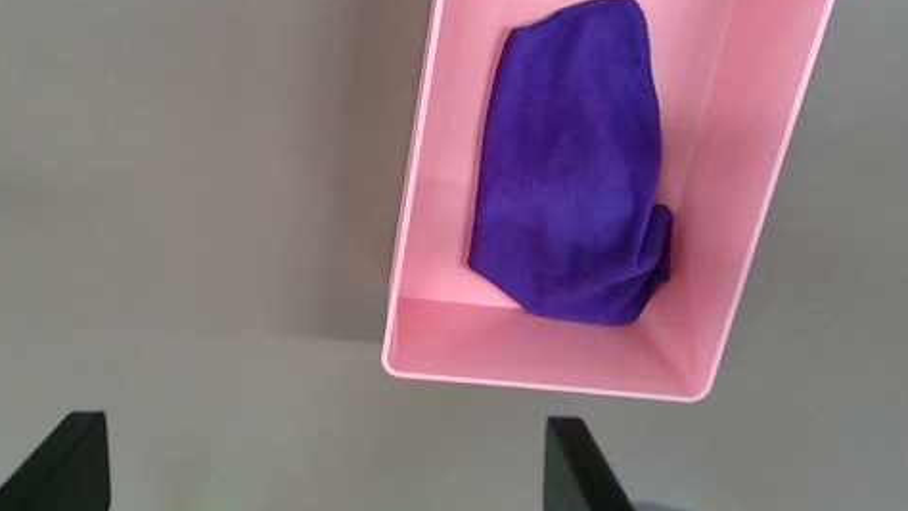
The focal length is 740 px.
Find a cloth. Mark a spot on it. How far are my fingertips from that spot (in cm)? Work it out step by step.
Where the fingertips would meet: at (335, 433), depth ~ 16.4 cm
Cloth: at (571, 161), depth ~ 56.0 cm
Forward = object depth - fingertip depth = 56.0 - 16.4 = 39.6 cm
Right of the fingertips ~ 15.2 cm
Down from the fingertips ~ -6.1 cm
Distance = sqrt(forward**2 + right**2 + down**2) = sqrt(39.6**2 + 15.2**2 + (-6.1)**2) = 42.9 cm
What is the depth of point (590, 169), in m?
0.559
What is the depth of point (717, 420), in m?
0.663
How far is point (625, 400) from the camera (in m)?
0.653
